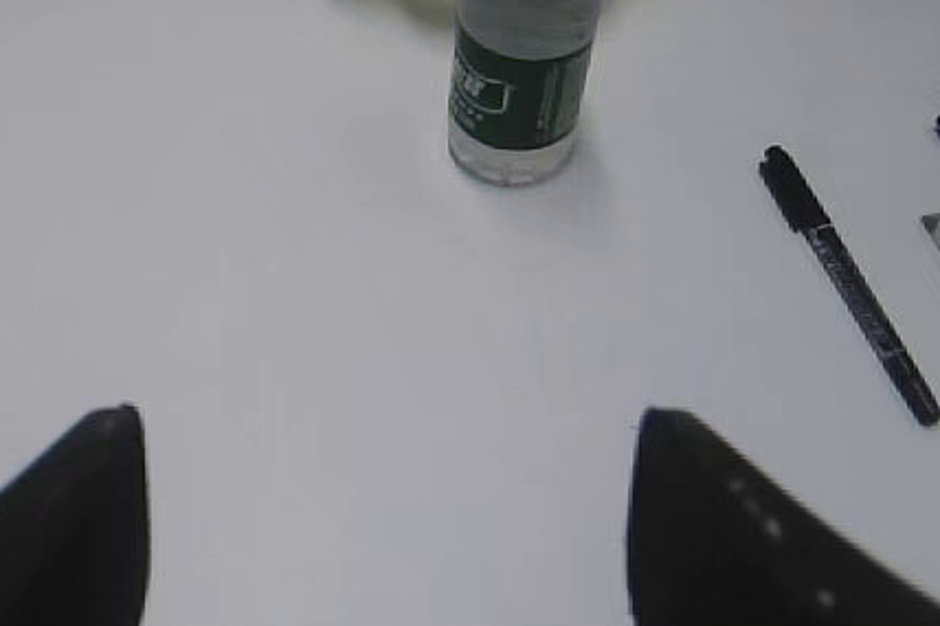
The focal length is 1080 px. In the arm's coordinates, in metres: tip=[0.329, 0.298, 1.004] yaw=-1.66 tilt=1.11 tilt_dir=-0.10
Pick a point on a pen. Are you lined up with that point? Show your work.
Pen: at (807, 216)
Where the gripper would land if lowered straight down: below the picture
Error right in the picture ≈ 0.193 m
Error up in the picture ≈ 0.256 m
Picture right, in the arm's axes = (cos(yaw), sin(yaw)) = (cos(-1.66), sin(-1.66)) = (-0.089, -0.996)
Picture up, in the arm's axes = (-sin(yaw), cos(yaw)) = (0.996, -0.089)
Move = error right * picture right + error up * picture up = 0.193 * (-0.089, -0.996) + 0.256 * (0.996, -0.089) = (0.238, -0.215) m
Target = tip + move = (0.329, 0.298) + (0.238, -0.215) = (0.567, 0.083) m
Length of the move = sqrt(0.238^2 + (-0.215)^2) = 0.321 m
Lined up (within 0.02 m)? 0.321 >= 0.02, so no
